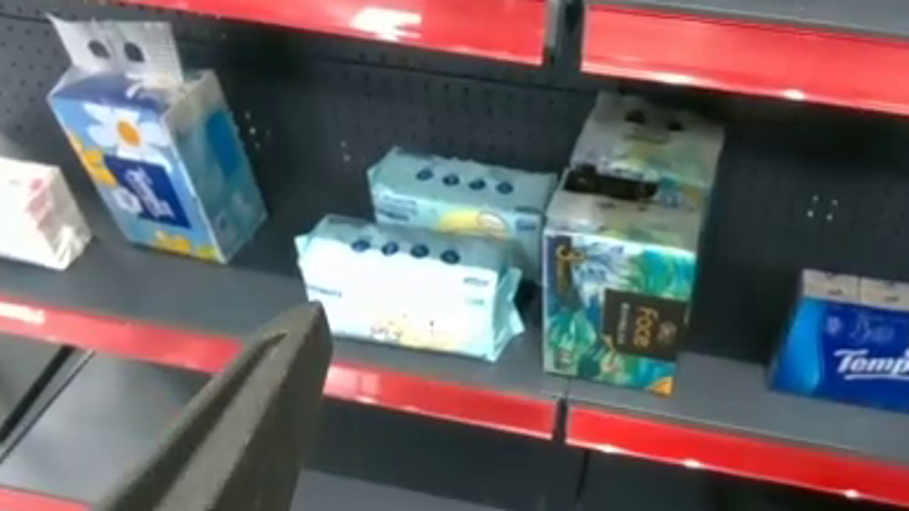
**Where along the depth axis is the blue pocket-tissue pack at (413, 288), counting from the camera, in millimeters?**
726 mm.

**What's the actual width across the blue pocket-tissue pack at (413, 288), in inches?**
4.5 in.

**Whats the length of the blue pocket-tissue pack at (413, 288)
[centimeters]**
20.0 cm.

